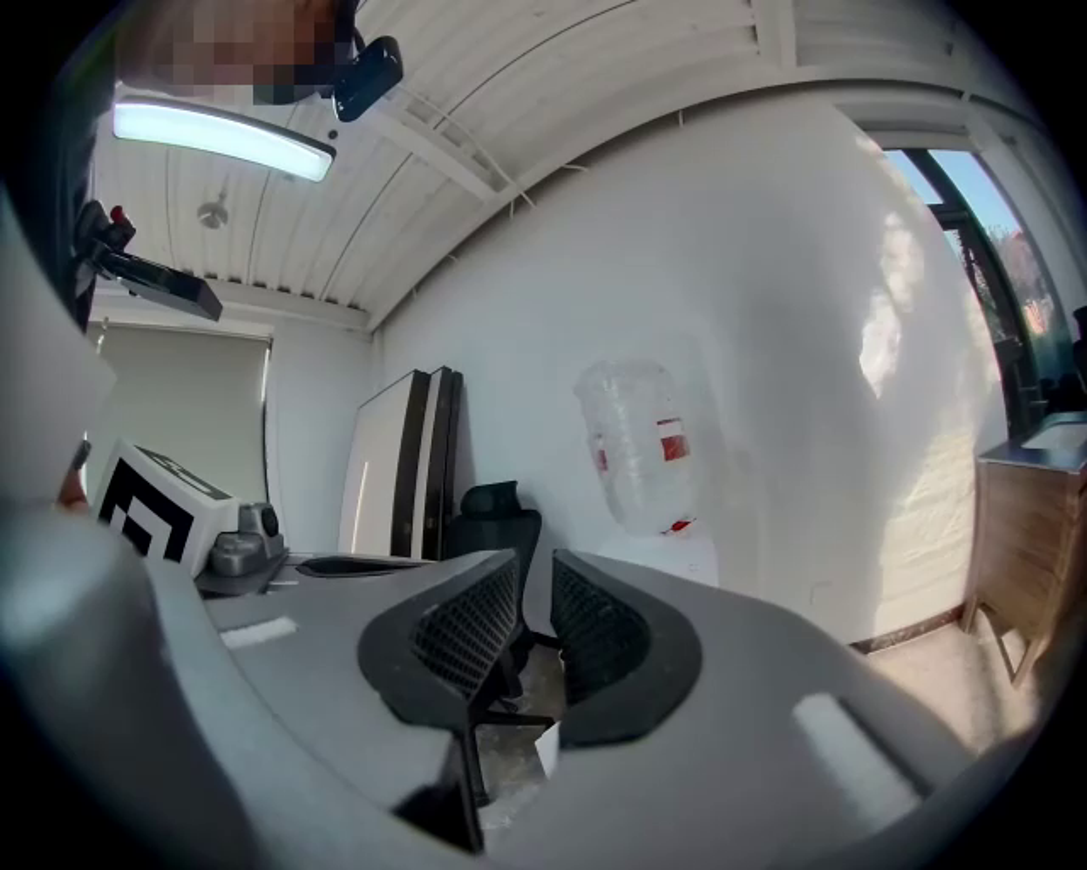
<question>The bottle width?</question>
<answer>~24.9 cm</answer>
